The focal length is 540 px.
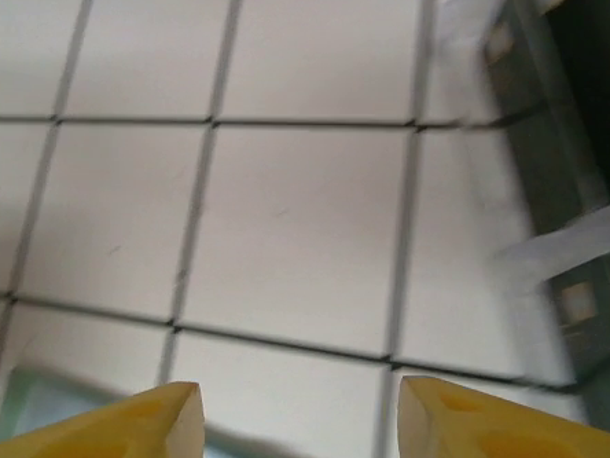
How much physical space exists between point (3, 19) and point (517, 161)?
0.316 m

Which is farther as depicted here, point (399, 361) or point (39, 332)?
point (39, 332)

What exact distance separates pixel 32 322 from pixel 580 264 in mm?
250

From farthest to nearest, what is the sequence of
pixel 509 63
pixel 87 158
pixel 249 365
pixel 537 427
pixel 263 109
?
1. pixel 87 158
2. pixel 263 109
3. pixel 249 365
4. pixel 509 63
5. pixel 537 427

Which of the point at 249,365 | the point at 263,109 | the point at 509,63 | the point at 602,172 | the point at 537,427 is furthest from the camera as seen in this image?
the point at 263,109

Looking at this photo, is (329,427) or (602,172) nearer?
(602,172)

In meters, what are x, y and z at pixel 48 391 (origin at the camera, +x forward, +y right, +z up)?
(0.259, -0.123, -0.078)

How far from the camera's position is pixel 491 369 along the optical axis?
0.207 metres

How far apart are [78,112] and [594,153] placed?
0.828 feet

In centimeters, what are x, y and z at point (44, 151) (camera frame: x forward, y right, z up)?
(29.6, -14.5, 4.3)

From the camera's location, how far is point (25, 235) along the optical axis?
11.29 inches

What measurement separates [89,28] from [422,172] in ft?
0.695

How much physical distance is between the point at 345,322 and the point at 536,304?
74 millimetres

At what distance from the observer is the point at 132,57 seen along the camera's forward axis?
0.292 metres

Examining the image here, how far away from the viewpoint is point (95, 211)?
276 millimetres

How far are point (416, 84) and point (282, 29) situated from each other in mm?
76

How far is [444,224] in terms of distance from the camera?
22.4 centimetres

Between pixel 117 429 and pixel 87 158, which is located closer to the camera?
pixel 117 429

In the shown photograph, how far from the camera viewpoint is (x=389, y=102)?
0.242m

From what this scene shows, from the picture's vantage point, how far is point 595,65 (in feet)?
0.552

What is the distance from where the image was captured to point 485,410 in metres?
0.077

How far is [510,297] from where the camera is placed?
0.690 feet

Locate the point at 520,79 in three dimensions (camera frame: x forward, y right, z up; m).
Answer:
(0.200, 0.079, 0.055)
